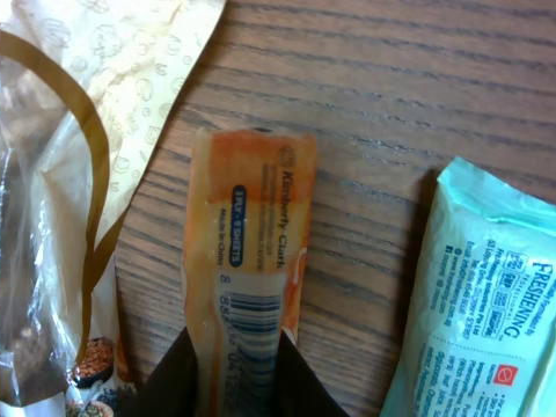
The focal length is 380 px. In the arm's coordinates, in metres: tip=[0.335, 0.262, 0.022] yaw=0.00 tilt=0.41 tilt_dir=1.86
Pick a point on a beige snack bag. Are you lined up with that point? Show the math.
Beige snack bag: at (50, 77)
Where the gripper would land: (238, 344)
Gap right in the image ≈ -0.048 m
Gap up in the image ≈ 0.068 m
Image right, in the arm's axes = (cos(yaw), sin(yaw)) = (cos(0.00), sin(0.00)) = (1.000, 0.000)
Image up, in the arm's axes = (-sin(yaw), cos(yaw)) = (0.000, 1.000)
Move = gap right × image right + gap up × image up = -0.048 × (1.000, 0.000) + 0.068 × (0.000, 1.000) = (-0.048, 0.068) m
New position = tip + move = (0.335, 0.262) + (-0.048, 0.068) = (0.287, 0.330) m
Length of the move = √((-0.048)² + 0.068²) = 0.083 m
Lined up (within 0.02 m)? 0.083 ≥ 0.02, so no
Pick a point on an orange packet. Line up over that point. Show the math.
Orange packet: at (254, 167)
Where the gripper would land: (238, 344)
Gap right in the image ≈ 0.006 m
Gap up in the image ≈ 0.043 m
Image right, in the arm's axes = (cos(yaw), sin(yaw)) = (cos(0.00), sin(0.00)) = (1.000, 0.000)
Image up, in the arm's axes = (-sin(yaw), cos(yaw)) = (0.000, 1.000)
Move = gap right × image right + gap up × image up = 0.006 × (1.000, 0.000) + 0.043 × (0.000, 1.000) = (0.006, 0.043) m
New position = tip + move = (0.335, 0.262) + (0.006, 0.043) = (0.341, 0.305) m
Length of the move = √(0.006² + 0.043²) = 0.043 m
Lined up before the move (within 0.02 m)? 0.043 ≥ 0.02, so no
